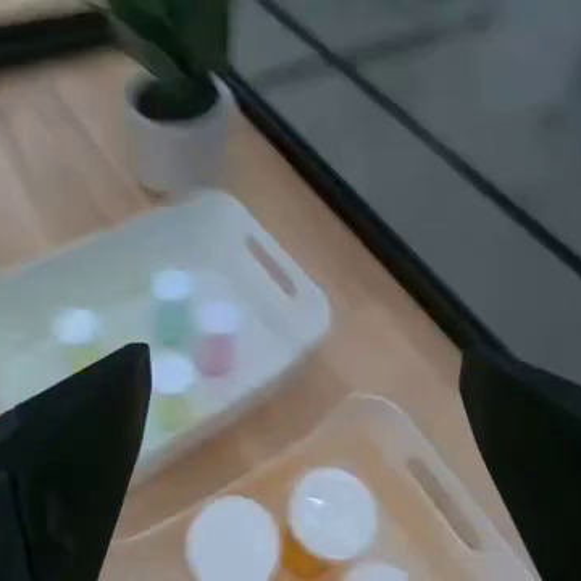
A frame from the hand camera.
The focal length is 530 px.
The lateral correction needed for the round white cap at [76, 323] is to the left.
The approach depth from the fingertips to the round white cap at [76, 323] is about 194 millimeters.
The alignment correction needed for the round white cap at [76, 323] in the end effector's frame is 117 millimeters left and 77 millimeters down.
